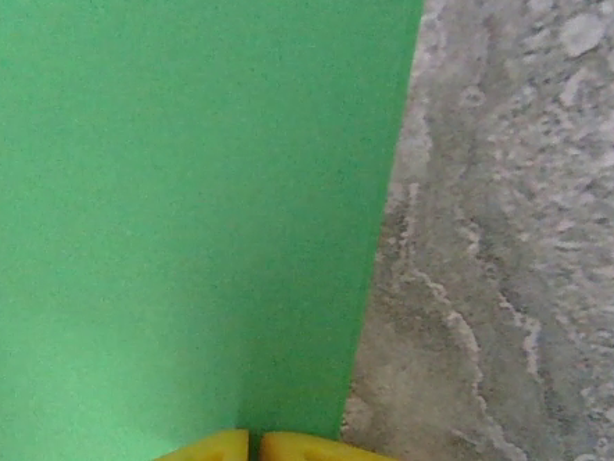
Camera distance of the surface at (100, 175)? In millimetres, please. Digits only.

77

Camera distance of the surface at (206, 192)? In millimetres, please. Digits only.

74

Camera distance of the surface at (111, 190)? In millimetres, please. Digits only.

78

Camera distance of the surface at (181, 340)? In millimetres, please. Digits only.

84

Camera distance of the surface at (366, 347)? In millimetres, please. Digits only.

77

